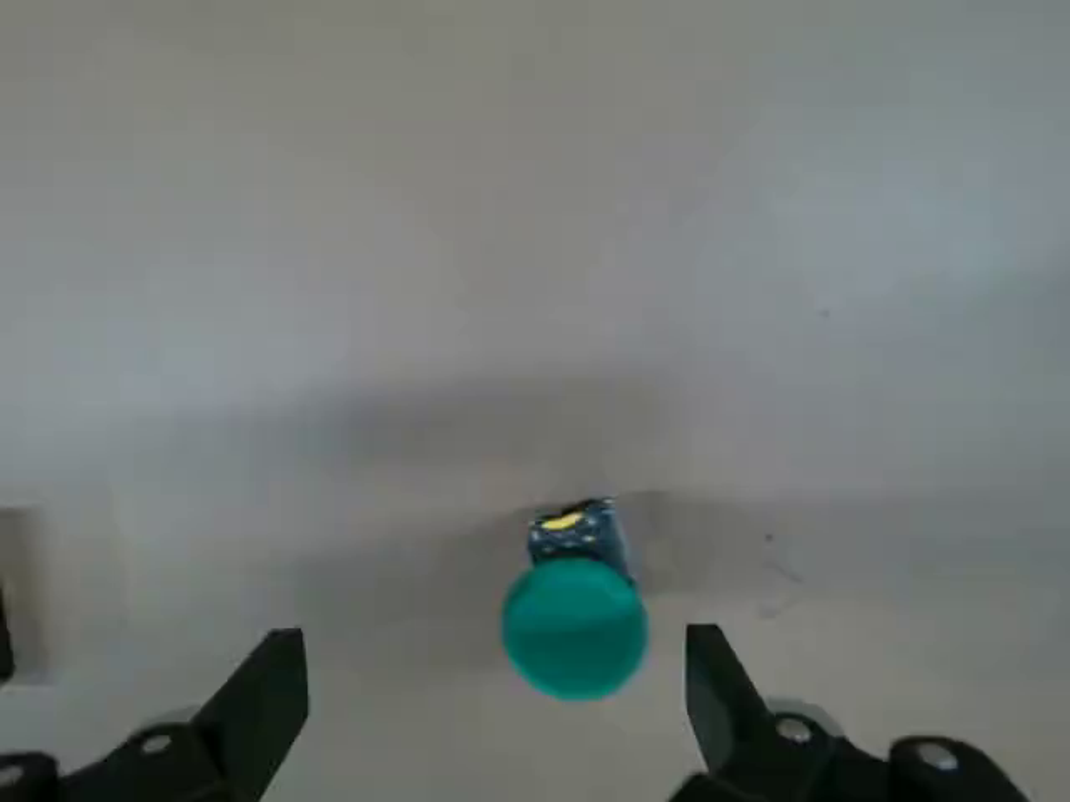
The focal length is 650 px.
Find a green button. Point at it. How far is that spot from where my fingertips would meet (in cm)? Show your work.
Where the fingertips would meet: at (501, 630), depth ≈ 15.6 cm
Green button: at (574, 617), depth ≈ 17.0 cm
Forward = object depth - fingertip depth = 17.0 - 15.6 = 1.4 cm
Right of the fingertips ≈ 1.8 cm
Down from the fingertips ≈ 0.2 cm
Total distance = √(forward² + right² + down²) = √(1.4² + 1.8² + 0.2²) = 2.3 cm
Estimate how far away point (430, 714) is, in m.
0.257
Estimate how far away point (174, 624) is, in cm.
26.8
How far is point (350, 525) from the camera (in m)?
0.254
